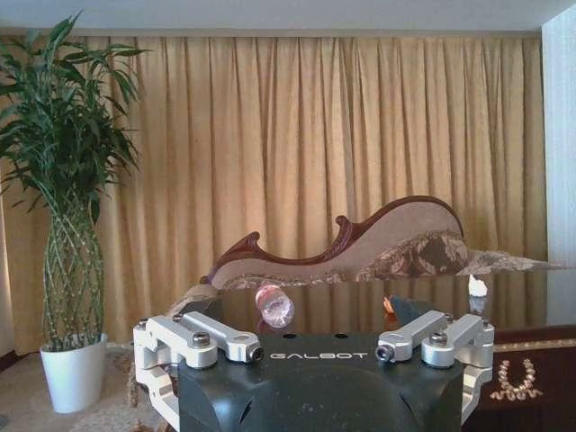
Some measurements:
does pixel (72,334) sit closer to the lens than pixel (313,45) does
yep
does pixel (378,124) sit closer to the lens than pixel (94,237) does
nope
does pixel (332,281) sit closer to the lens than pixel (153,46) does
yep
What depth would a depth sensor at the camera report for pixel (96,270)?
2.03 m
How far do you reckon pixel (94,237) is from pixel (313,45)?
2.10 m
